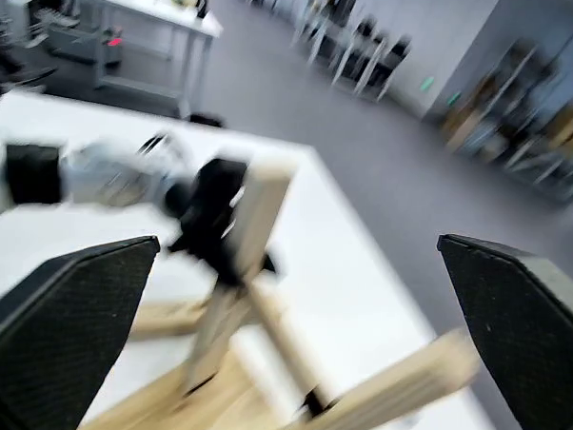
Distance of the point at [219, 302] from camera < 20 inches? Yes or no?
yes
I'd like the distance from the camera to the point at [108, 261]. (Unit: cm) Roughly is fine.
Depth: 7 centimeters.
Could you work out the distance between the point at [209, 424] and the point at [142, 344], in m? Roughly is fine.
Around 0.11 meters.
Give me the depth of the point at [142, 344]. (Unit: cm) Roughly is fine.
It's roughly 31 centimeters from the lens.
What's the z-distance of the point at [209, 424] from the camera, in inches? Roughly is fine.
That's 10 inches.
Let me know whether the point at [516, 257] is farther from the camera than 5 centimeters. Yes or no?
yes
